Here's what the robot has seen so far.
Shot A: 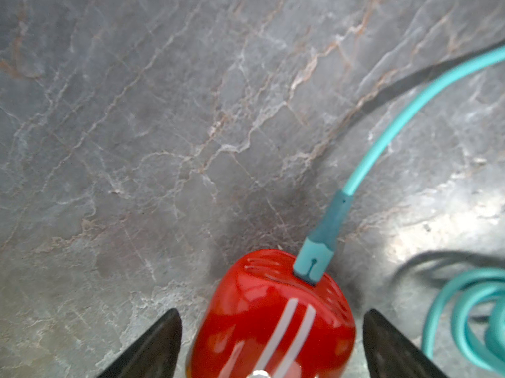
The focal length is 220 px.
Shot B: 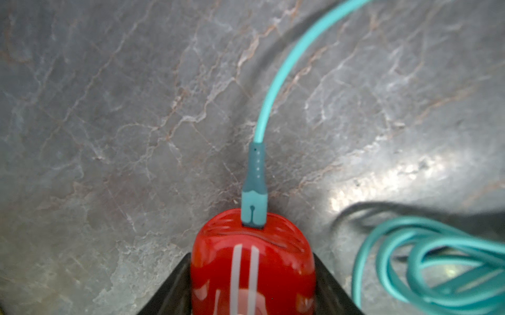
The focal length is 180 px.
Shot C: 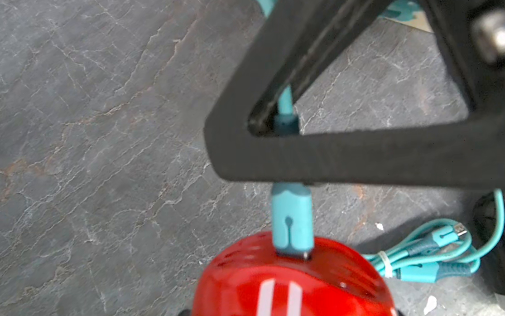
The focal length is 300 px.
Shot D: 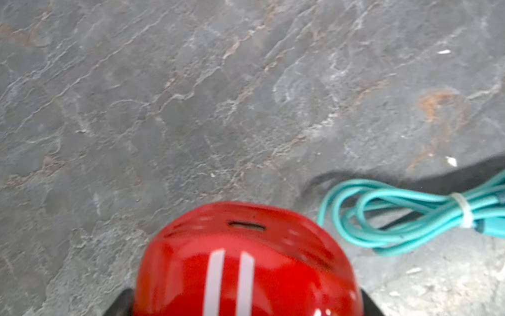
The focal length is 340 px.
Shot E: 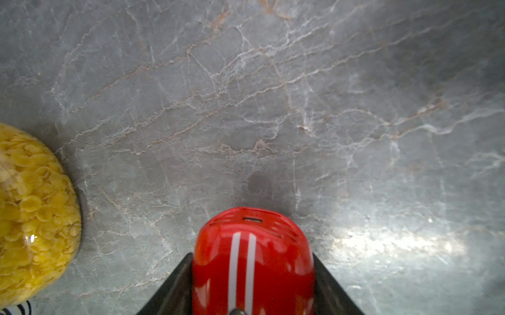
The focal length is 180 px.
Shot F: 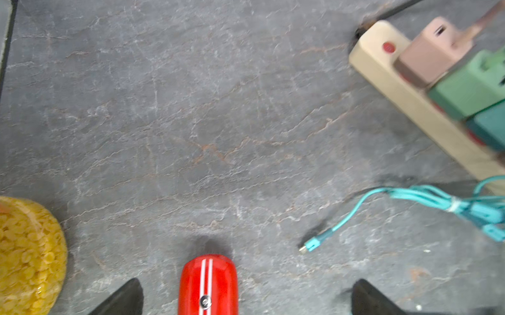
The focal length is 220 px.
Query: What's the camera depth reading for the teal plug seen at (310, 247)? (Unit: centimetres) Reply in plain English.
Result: That's 22.2 cm.
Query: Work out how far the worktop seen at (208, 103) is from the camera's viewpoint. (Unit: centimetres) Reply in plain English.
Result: It's roughly 26.9 cm from the lens.
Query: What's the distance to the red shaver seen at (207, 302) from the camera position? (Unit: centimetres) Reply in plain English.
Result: Its depth is about 18.7 cm.
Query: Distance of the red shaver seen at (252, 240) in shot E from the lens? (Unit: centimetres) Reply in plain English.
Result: About 6.9 cm.
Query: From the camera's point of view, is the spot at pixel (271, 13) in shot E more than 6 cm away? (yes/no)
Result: yes
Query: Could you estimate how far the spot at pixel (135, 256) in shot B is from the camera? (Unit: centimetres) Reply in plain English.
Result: Maybe 11.5 cm.
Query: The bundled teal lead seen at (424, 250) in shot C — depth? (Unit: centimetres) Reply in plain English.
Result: The camera is 17.5 cm from the bundled teal lead seen at (424, 250) in shot C.
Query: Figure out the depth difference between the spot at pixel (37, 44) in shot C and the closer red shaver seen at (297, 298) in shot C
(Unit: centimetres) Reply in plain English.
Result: The spot at pixel (37, 44) in shot C is 20.2 cm farther back.
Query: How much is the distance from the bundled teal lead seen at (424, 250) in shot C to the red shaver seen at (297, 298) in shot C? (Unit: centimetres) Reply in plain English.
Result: Approximately 14.5 cm.
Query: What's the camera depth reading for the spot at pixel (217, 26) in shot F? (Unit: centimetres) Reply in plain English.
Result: I'd say 29.6 cm.
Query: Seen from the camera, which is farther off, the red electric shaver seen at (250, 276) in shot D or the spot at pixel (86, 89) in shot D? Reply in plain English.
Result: The more distant is the spot at pixel (86, 89) in shot D.
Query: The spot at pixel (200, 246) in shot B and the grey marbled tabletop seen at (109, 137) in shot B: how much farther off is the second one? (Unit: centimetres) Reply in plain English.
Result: The gap is 2.8 cm.
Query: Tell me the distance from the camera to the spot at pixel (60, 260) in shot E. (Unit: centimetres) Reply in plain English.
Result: Its depth is about 13.6 cm.
